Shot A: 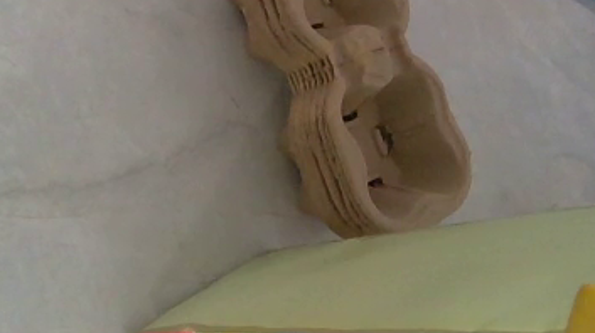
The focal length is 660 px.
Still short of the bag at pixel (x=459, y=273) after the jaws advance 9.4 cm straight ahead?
Yep.
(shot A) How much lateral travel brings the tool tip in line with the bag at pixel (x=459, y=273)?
8.6 cm right.
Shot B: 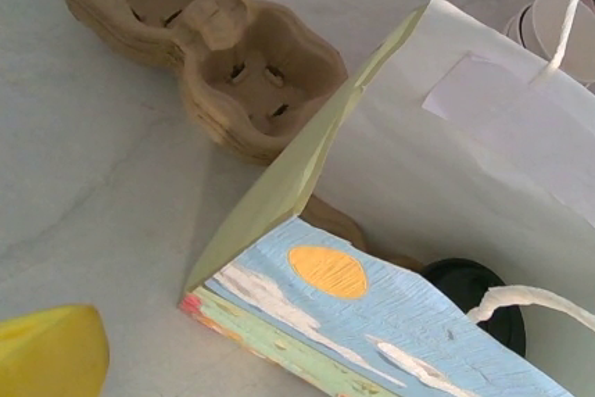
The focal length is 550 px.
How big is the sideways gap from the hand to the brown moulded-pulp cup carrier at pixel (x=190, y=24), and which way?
12.9 cm left.
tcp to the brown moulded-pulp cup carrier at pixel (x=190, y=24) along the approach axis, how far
About 30.5 cm.
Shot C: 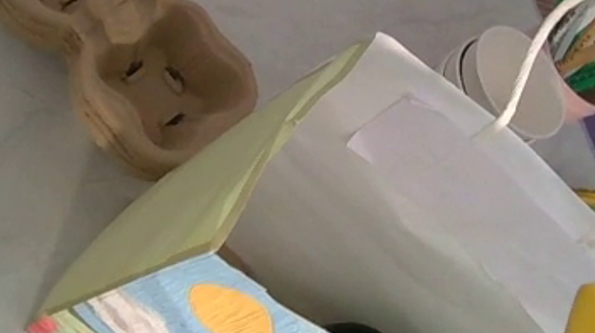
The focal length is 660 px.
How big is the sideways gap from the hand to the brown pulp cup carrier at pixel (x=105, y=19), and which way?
7.8 cm left.
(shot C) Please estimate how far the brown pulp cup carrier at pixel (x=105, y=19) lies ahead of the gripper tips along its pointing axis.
About 32.1 cm.
